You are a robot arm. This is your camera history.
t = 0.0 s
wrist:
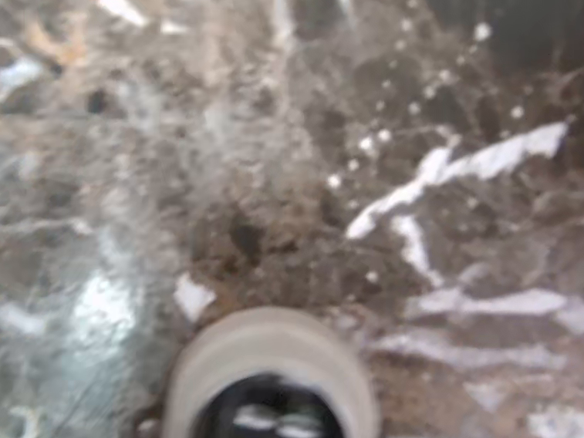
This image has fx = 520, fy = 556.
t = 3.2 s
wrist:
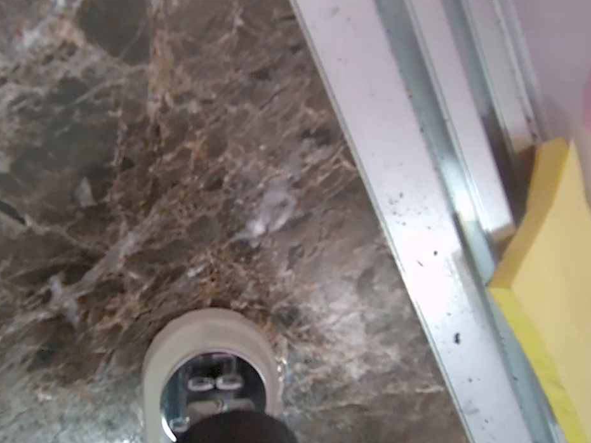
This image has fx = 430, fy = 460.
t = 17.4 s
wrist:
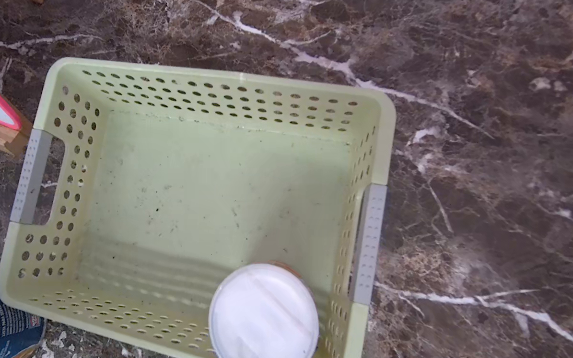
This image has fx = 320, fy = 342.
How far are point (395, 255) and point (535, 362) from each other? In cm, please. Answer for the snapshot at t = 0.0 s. 3.2 cm.
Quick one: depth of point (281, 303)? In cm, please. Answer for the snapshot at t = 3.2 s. 11.9 cm.
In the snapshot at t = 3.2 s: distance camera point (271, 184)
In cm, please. 11.3 cm.
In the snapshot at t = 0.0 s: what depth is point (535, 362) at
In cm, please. 10.0 cm.
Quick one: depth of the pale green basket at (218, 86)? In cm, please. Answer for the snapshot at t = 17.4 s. 27.5 cm.
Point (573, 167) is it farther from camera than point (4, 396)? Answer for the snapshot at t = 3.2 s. Yes.
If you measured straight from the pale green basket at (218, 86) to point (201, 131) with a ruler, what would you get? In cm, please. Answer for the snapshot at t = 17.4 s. 7.7 cm.
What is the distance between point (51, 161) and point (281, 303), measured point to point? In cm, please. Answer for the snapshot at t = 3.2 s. 6.9 cm.
